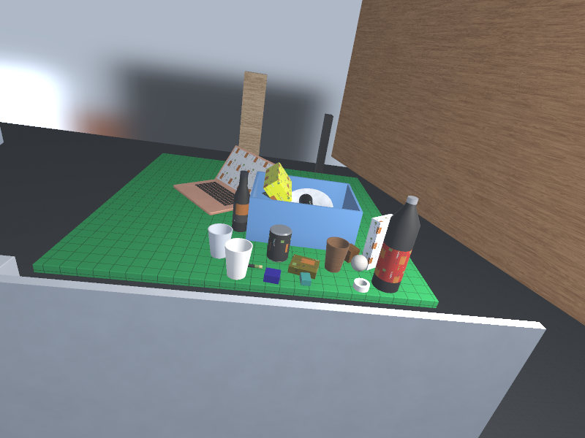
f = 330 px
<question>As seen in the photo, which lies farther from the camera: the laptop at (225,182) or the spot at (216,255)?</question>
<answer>the laptop at (225,182)</answer>
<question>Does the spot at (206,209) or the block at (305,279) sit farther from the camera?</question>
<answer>the spot at (206,209)</answer>
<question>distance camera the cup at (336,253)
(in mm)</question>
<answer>roughly 1074 mm</answer>
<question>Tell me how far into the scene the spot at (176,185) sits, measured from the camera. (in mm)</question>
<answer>roughly 1563 mm</answer>
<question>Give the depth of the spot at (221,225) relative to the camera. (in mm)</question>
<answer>roughly 1110 mm</answer>
